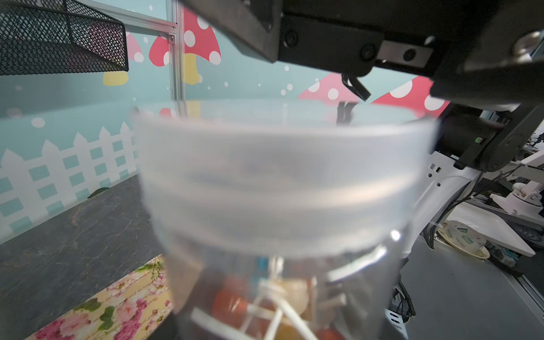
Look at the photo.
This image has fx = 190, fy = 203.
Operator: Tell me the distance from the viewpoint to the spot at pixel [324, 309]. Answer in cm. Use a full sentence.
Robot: The range from the camera to the spot at pixel [324, 309] is 6.3 centimeters.
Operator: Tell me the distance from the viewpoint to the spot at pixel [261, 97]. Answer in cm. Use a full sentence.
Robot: The range from the camera to the spot at pixel [261, 97] is 69.4 centimeters.
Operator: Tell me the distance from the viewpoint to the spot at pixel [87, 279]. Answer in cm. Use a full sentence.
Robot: The range from the camera to the spot at pixel [87, 279] is 36.3 centimeters.
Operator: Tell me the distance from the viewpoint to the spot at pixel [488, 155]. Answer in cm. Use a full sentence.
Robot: The range from the camera to the spot at pixel [488, 155] is 26.8 centimeters.
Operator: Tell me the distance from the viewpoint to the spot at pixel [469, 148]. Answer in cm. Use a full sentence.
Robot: The range from the camera to the spot at pixel [469, 148] is 27.8 centimeters.
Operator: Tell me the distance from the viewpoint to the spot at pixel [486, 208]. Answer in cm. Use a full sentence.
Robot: The range from the camera to the spot at pixel [486, 208] is 92.5 centimeters.
